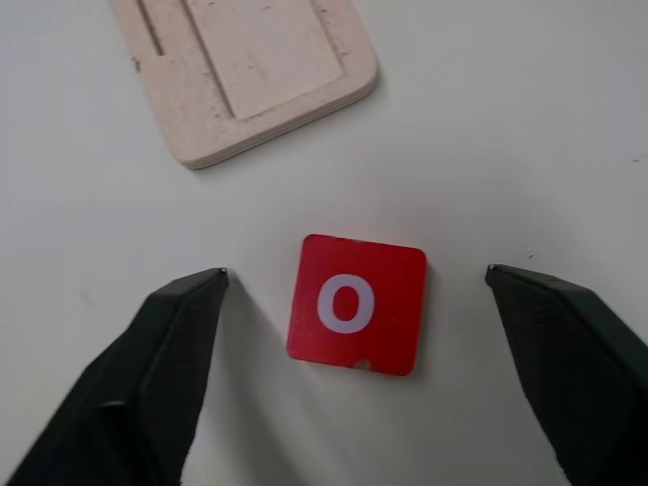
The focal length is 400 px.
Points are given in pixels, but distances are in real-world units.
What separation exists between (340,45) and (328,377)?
87 mm

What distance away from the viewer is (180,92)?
105 mm

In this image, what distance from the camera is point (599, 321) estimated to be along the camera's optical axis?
0.066 meters

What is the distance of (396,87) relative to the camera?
0.109 m

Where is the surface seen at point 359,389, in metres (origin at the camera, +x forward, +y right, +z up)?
(0.101, 0.010, -0.037)

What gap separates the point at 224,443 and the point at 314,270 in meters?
0.050

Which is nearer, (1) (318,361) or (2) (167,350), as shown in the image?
(2) (167,350)

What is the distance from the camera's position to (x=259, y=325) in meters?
0.103

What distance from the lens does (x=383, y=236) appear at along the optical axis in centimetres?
10.5

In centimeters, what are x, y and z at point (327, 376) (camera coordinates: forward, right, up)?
(10.1, 0.2, -3.4)

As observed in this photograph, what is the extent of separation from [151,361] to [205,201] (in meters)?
0.056

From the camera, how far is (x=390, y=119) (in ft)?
0.356

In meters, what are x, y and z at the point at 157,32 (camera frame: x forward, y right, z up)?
(0.107, -0.044, 0.057)

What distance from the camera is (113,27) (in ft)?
0.375

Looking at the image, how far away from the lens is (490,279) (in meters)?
0.100

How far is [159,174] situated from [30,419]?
7.3cm

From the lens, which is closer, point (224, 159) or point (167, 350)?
point (167, 350)

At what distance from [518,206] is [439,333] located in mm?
40

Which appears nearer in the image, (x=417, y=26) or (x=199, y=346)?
(x=199, y=346)

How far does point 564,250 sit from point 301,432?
0.272ft

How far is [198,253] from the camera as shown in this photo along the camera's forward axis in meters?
0.106
